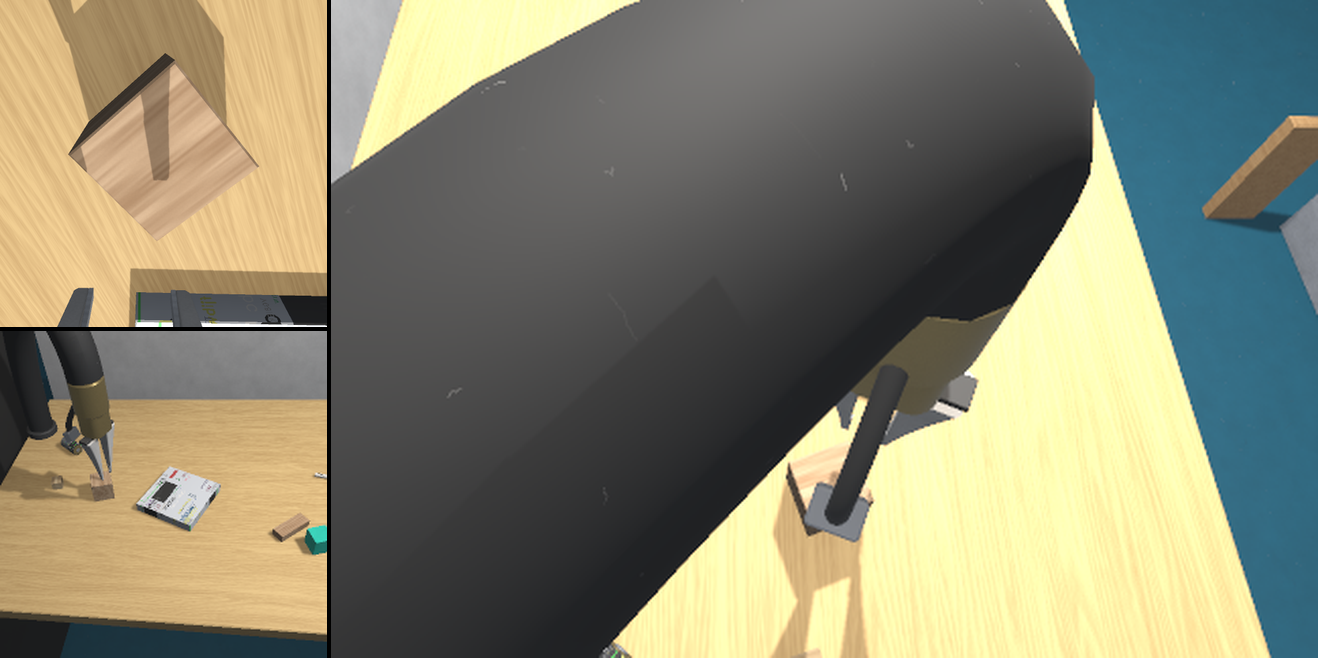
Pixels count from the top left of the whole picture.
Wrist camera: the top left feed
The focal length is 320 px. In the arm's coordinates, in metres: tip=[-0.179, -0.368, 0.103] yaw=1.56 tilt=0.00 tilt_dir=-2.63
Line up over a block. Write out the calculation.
Block: pixel (161, 149)
Spot straight below the gripper: (136, 184)
Gap right in the picture ≈ 0.009 m
Gap up in the picture ≈ 0.038 m
Picture right, in the arm's axes = (cos(yaw), sin(yaw)) = (cos(1.56), sin(1.56)) = (0.011, 1.000)
Picture up, in the arm's axes = (-sin(yaw), cos(yaw)) = (-1.000, 0.011)
Move = gap right * picture right + gap up * picture up = 0.009 * (0.011, 1.000) + 0.038 * (-1.000, 0.011) = (-0.038, 0.009) m
Goal = tip + move = (-0.179, -0.368) + (-0.038, 0.009) = (-0.217, -0.359) m
Length of the move = sqrt((-0.038)^2 + 0.009^2) = 0.039 m
Lined up before the move (within 0.02 m)? 0.039 >= 0.02, so no
